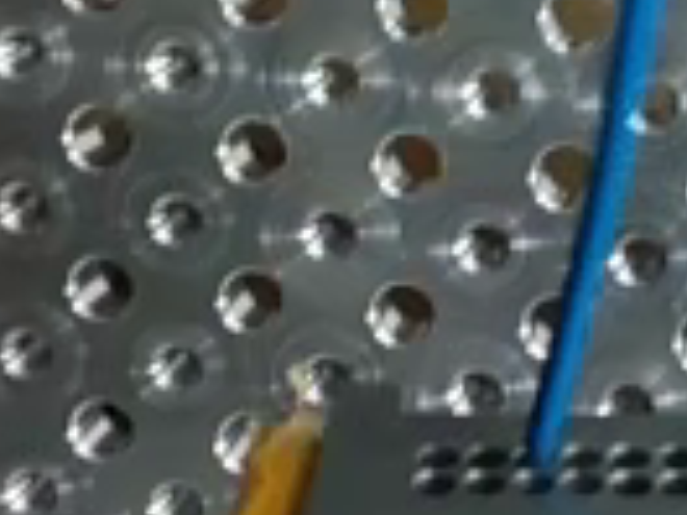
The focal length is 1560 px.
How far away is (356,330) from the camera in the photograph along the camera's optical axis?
0.21 metres

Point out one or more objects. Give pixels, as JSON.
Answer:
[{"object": "blue cable", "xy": [632, 85]}, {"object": "black connector", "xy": [585, 512]}]

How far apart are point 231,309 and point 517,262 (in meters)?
0.04

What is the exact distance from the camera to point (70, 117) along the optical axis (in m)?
0.21

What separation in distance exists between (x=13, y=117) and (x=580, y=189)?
0.240 ft

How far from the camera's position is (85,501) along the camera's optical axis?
0.22m

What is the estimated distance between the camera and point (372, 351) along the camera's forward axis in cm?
20.6

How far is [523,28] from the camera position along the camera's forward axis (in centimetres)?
19.1

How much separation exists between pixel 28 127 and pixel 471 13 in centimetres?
5.9

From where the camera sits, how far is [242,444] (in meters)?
0.21

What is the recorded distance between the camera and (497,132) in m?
0.20

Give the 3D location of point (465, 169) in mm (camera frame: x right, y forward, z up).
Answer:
(15, 197, 11)

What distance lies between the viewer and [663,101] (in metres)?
0.19

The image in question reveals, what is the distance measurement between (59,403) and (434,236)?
57 mm

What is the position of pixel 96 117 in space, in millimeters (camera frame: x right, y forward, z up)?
(-31, 206, 18)
